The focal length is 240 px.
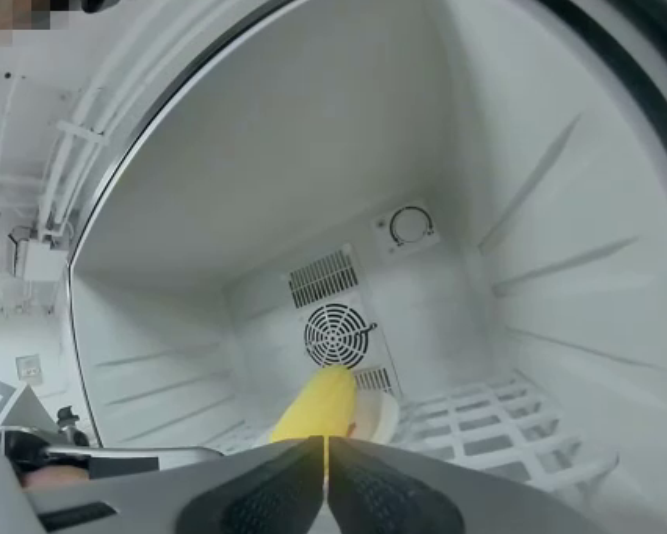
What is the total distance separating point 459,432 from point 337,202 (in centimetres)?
23.4

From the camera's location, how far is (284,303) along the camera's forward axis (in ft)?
1.003

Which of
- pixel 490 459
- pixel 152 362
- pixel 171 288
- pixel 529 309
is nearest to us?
pixel 490 459

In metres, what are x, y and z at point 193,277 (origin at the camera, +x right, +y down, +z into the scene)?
(-0.188, 0.009, 0.292)

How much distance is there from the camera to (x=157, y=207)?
16.9 centimetres

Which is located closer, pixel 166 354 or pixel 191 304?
pixel 166 354

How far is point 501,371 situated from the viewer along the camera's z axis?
191 millimetres

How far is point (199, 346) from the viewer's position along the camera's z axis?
28.2cm

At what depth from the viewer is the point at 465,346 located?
21.8cm

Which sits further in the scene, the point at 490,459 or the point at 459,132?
the point at 459,132

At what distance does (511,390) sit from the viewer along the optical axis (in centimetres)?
15.1

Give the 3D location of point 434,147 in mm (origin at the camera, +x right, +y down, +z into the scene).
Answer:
(86, -106, 195)

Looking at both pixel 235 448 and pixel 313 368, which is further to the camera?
pixel 313 368

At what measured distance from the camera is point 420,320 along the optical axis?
0.240m

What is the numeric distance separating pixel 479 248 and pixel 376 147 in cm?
12.4

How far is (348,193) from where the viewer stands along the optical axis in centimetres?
24.4

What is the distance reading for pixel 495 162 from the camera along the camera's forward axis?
0.121 metres

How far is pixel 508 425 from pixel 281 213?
0.262m

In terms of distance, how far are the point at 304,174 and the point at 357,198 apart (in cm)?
7.3

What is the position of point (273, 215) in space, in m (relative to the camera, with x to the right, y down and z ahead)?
(-0.061, -0.054, 0.242)

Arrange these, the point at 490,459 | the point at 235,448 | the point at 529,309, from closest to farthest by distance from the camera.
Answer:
the point at 490,459 → the point at 529,309 → the point at 235,448

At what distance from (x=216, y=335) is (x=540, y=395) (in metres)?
0.379

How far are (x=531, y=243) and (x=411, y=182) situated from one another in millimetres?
155
